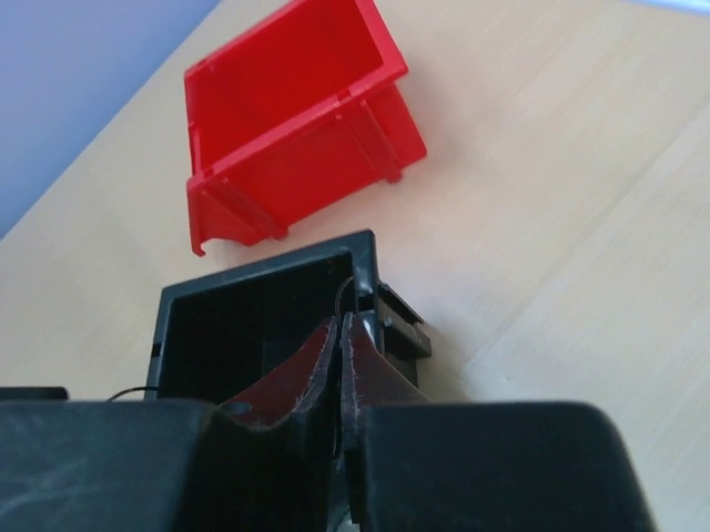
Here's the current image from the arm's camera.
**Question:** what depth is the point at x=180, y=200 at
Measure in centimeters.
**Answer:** 38.8 cm.

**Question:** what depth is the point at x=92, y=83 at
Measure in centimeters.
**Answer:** 52.7 cm.

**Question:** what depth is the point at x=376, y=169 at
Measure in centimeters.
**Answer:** 27.0 cm.

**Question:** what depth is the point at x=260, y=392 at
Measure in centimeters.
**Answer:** 8.3 cm.

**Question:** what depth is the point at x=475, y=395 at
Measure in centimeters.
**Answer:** 21.4 cm.

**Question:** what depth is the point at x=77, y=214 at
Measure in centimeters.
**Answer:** 46.0 cm.

